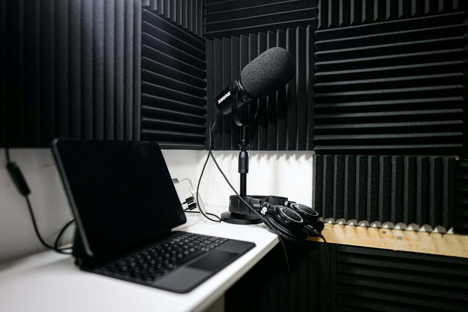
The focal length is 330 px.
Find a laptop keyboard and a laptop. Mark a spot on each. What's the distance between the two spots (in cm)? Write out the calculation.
Laptop keyboard: at (163, 257), depth ~ 45.6 cm
Laptop: at (134, 217), depth ~ 50.9 cm
Gap in the image plane ~ 7.2 cm
Depth gap = 50.9 - 45.6 = 5.3 cm
Total distance = sqrt(gap in the image plane**2 + depth gap**2) = sqrt(7.2**2 + 5.3**2) = 8.9 cm
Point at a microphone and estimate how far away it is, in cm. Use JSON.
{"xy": [257, 79], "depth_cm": 66.7}
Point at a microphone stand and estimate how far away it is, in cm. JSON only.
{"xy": [235, 203], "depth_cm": 69.3}
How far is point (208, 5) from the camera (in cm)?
88.9
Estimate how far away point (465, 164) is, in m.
0.665
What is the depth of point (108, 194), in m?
0.486
